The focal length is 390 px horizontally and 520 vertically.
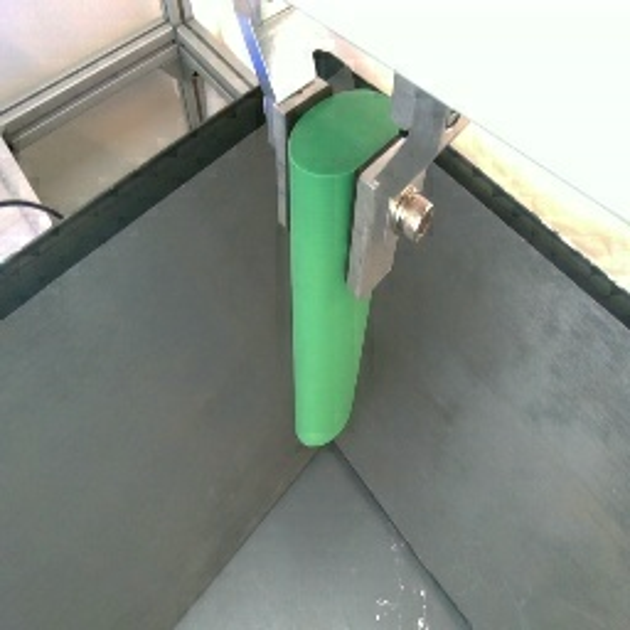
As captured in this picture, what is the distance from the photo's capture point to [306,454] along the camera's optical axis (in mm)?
348

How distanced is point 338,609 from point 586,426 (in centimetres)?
21.2

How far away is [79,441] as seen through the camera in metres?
0.252

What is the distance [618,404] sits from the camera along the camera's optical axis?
0.827ft

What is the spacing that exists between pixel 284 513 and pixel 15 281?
24.9cm

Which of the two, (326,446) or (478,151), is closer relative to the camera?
(326,446)

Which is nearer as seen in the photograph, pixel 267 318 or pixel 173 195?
pixel 173 195

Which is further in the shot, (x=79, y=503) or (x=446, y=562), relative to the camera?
(x=446, y=562)

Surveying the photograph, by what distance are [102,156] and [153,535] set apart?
674 mm

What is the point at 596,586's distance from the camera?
0.259 meters

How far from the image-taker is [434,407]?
1.018 feet

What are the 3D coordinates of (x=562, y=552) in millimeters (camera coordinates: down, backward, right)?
(124, -268, 179)

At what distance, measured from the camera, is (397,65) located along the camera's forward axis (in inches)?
3.30

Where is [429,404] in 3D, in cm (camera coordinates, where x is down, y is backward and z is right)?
(5.3, -31.2, 9.9)

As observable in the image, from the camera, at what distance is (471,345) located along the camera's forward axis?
0.296 meters

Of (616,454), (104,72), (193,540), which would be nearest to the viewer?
(616,454)

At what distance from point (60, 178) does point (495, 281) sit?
31.00 inches

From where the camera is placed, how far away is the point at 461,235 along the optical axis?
11.79 inches

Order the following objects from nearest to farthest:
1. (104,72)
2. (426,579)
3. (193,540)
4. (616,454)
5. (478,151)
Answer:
(616,454) < (193,540) < (426,579) < (478,151) < (104,72)

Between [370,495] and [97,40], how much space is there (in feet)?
2.271

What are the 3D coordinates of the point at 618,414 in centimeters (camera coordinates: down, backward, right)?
(4.8, -25.2, 20.6)

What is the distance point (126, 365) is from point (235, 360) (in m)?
0.078

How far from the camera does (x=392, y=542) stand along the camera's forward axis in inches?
13.09
